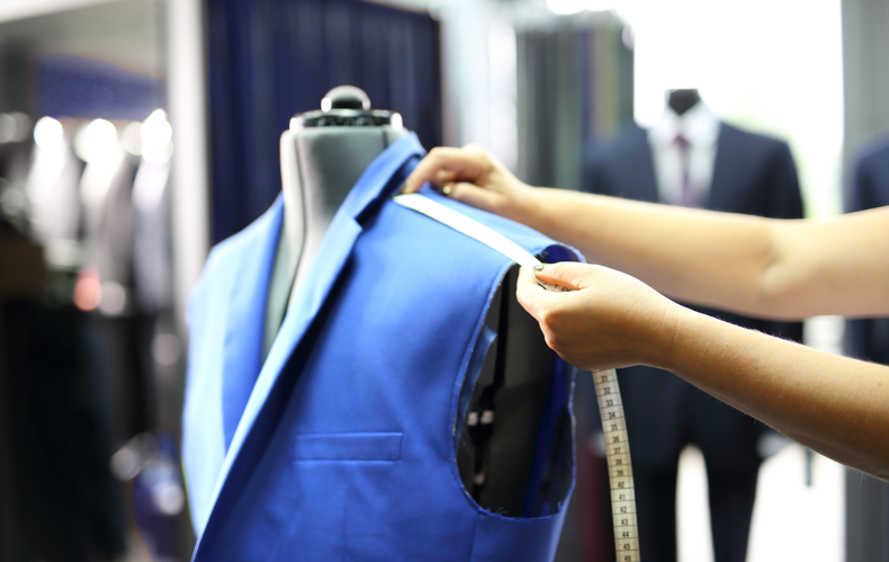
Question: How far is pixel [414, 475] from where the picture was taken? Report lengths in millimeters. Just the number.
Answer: 832

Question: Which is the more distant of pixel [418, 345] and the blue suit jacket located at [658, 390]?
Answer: blue suit jacket located at [658, 390]

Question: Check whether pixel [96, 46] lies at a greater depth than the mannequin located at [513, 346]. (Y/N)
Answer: Y

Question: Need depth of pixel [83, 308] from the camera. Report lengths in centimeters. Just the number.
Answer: 228.4

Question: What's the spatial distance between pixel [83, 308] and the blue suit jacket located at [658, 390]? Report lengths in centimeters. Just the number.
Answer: 147.1

